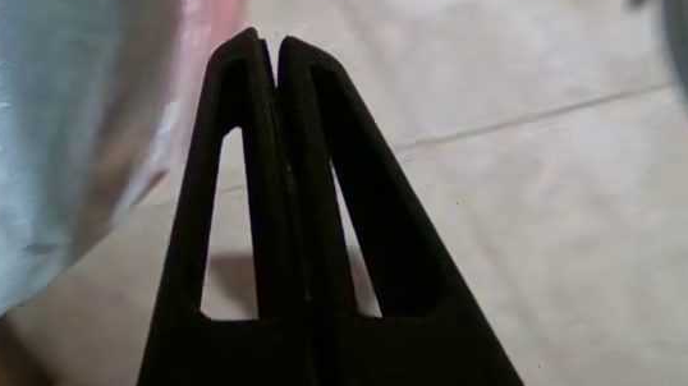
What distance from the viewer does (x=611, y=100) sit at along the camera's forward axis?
1.406 feet

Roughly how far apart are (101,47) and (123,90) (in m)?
0.017

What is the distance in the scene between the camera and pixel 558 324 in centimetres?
54.4

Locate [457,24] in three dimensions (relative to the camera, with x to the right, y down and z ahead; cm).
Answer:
(5.7, -8.8, 43.6)

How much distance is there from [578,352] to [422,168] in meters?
0.154

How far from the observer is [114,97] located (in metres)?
0.188

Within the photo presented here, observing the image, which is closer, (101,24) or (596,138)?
(101,24)

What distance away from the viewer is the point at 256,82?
114mm

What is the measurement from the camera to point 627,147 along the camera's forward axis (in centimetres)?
44.3

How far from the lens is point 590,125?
17.40 inches

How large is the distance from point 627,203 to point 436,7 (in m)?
0.145

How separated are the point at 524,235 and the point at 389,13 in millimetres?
157

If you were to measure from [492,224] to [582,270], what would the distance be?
55 millimetres

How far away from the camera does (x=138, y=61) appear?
0.189 m

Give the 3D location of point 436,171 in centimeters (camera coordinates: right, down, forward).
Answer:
(5.2, -1.4, 50.7)

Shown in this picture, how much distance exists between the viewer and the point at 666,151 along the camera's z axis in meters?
0.434

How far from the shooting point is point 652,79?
412mm

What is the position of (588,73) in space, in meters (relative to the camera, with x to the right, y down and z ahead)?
(0.117, -0.060, 0.424)

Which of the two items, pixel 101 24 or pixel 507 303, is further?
pixel 507 303
